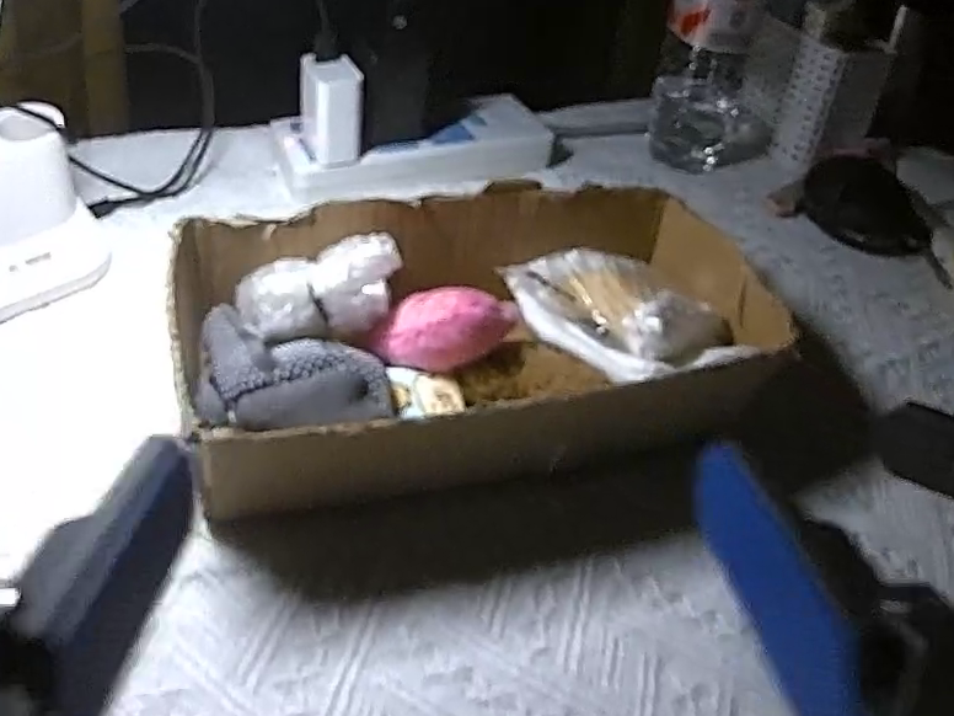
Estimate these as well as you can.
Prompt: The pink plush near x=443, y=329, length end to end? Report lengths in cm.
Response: 6.3 cm or so.

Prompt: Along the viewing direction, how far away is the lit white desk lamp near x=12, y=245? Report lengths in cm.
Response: Depth: 37.8 cm.

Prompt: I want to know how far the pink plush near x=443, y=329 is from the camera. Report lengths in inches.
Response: Estimated at 12.2 in.

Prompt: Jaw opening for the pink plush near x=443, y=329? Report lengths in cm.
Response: It measures about 3.8 cm.

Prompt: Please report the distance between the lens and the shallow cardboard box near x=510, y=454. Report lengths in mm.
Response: 288 mm or so.

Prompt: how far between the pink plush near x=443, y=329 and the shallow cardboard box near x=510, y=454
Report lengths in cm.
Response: Roughly 5.9 cm.

